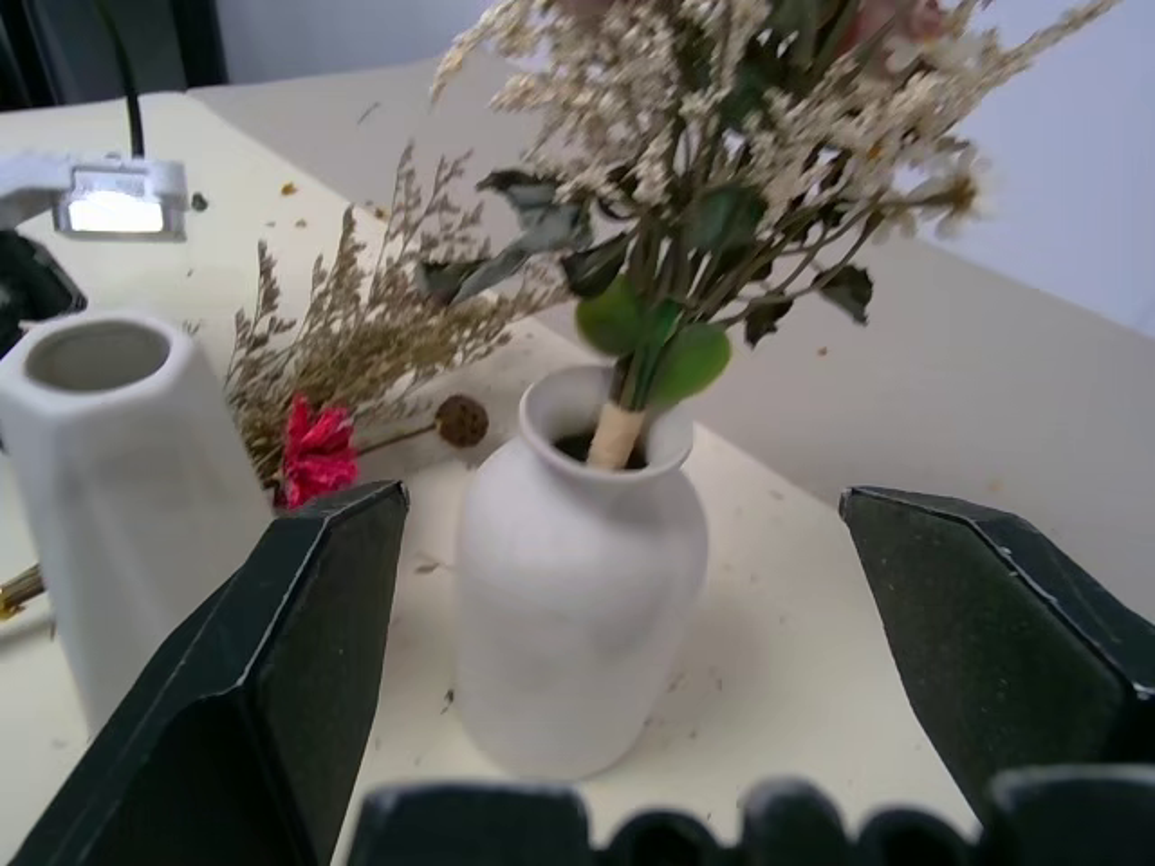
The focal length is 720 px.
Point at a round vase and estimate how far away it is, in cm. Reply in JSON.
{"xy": [578, 578], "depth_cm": 20.1}
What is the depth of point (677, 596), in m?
0.210
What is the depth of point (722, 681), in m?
0.293
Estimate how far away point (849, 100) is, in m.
0.147
